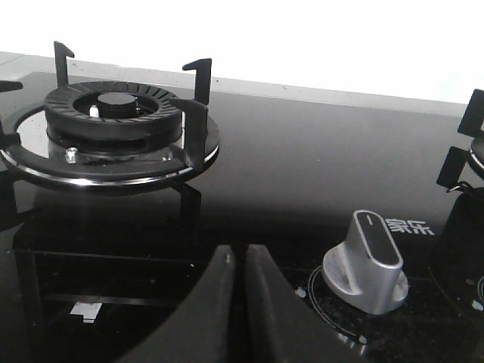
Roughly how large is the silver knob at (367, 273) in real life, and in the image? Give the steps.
Real size ≈ 3.9 cm
Opposite edges: (347, 303), (392, 237)
Size in pixels = √((392 - 347)² + (303 - 237)²) = 80 px
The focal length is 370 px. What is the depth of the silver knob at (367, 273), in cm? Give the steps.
Distance = focal length × real size / size in pixels = 370 × 3.9 / 80 = 18.0 cm
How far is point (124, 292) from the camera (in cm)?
18.2
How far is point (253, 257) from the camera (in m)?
0.102
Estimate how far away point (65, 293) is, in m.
0.177
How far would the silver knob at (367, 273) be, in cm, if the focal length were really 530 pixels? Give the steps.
Distance = focal length × real size / size in pixels = 530 × 3.9 / 80 = 25.8 cm
